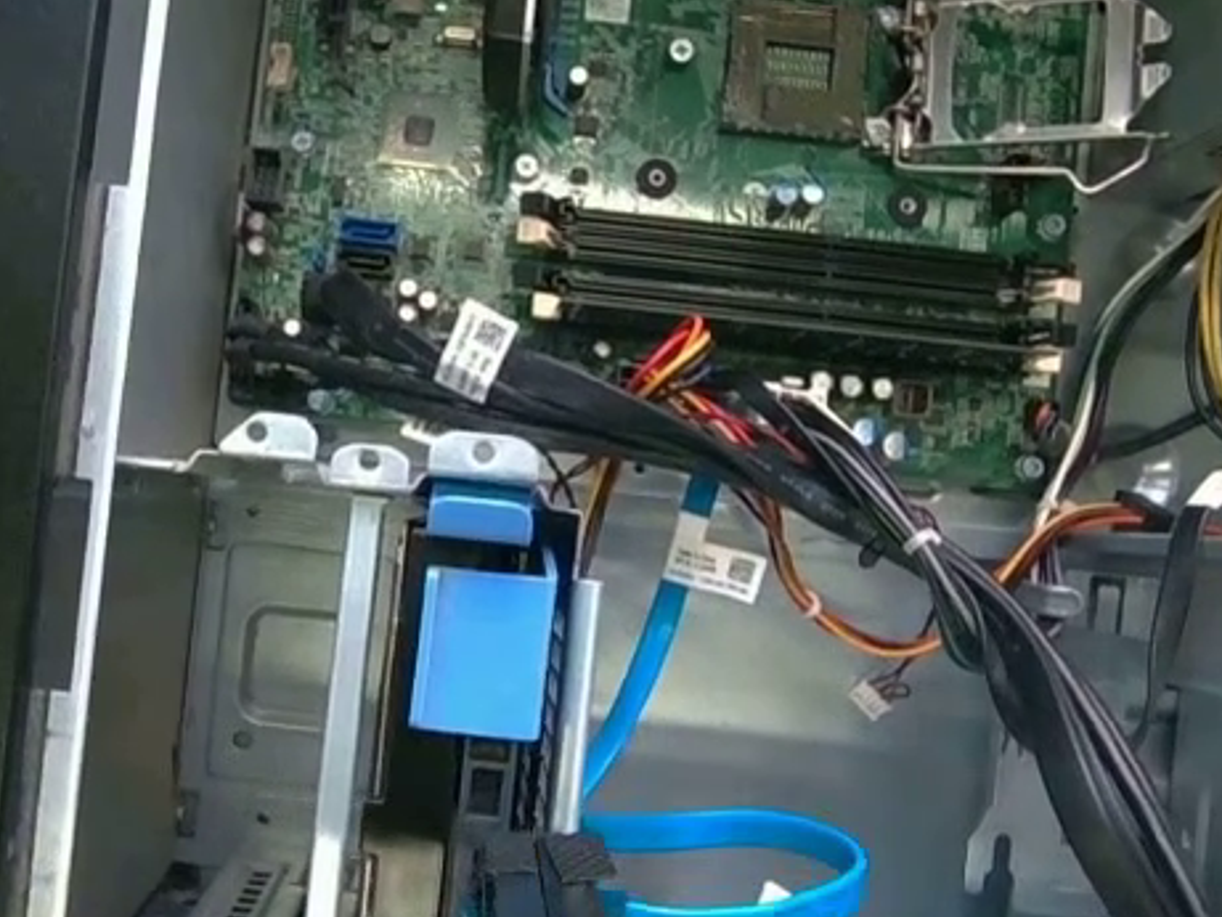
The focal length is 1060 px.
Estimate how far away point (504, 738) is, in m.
0.17
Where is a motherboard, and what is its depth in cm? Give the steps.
Position in the image: (611, 83)
Edges: (262, 56), (1086, 167)
Apparent size = √((1086 - 262)² + (167 - 56)²) = 831 px
Physical size ≈ 23.8 cm
Distance from the camera = focal length × physical size / apparent size = 1060 × 23.8 / 831 = 30.4 cm
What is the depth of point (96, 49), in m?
0.15
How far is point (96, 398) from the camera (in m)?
0.16
